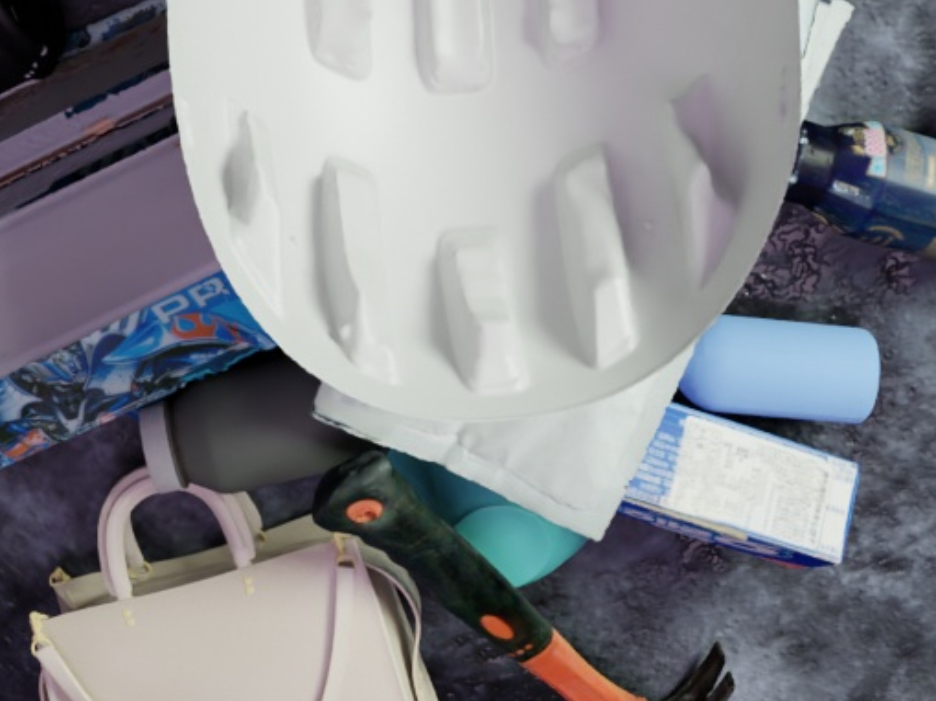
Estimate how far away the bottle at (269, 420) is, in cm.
80.8
